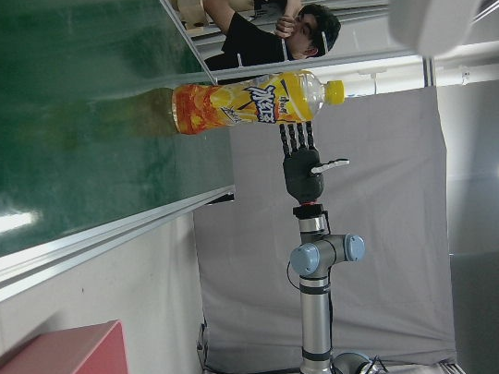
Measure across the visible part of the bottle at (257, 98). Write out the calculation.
Actual size: about 5.4 cm
Edge pixels: (255, 78), (260, 121)
Size in pixels = sqrt((260 - 255)^2 + (121 - 78)^2) = 43 px
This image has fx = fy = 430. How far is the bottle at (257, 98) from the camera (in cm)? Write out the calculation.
Depth = focal length * actual size / size in pixels = 430 * 5.4 / 43 = 54.0 cm
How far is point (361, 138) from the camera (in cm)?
154.3
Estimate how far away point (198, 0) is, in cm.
169.2
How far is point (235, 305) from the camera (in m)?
1.646
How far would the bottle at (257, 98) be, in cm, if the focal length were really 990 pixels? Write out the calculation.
Depth = focal length * actual size / size in pixels = 990 * 5.4 / 43 = 124.3 cm
